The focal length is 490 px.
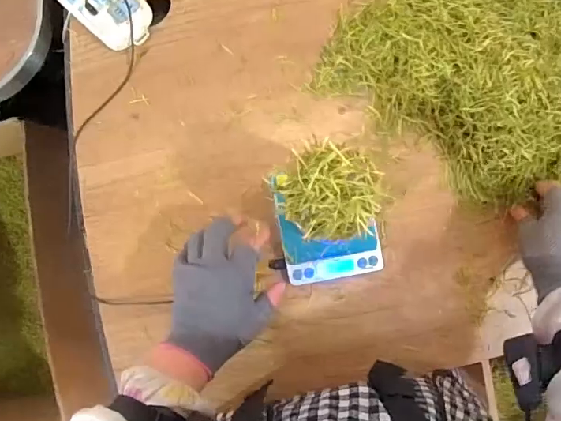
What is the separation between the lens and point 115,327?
56.0cm

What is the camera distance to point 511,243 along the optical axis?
53.4 cm

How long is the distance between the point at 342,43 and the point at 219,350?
0.374m

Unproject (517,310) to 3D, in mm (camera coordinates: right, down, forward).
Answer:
(285, 121, 527)

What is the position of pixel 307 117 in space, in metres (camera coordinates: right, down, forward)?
(0.031, -0.108, 0.558)

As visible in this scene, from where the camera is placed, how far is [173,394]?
0.368 meters

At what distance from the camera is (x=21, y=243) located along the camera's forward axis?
1297 millimetres

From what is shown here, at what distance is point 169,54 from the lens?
22.68 inches

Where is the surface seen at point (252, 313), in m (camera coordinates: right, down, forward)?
(-0.027, 0.097, 0.449)

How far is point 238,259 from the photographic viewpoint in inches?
18.13

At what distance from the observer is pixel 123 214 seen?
22.34 inches

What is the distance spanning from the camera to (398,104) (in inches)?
20.85

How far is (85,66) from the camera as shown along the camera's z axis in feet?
1.931
